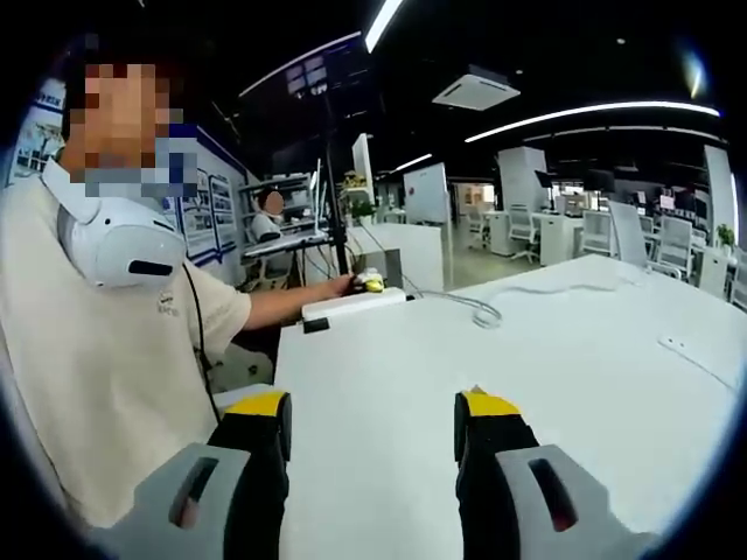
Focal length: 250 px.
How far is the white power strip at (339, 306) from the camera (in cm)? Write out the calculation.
Actual size ≈ 22.2 cm
Endpoints: (303, 314), (403, 293)
Size in the image = √((403 - 303)² + (314 - 293)²) = 102 px
Distance = focal length · actual size / size in the image = 250 · 22.2 / 102 = 54.4 cm
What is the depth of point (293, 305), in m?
0.535
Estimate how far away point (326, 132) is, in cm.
71.9
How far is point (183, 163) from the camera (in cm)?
177.1
